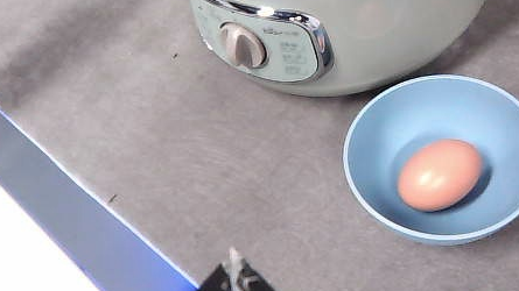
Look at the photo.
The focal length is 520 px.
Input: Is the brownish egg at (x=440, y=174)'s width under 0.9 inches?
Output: Nope
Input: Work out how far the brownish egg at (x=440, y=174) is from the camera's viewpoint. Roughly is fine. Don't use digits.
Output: Fourteen inches
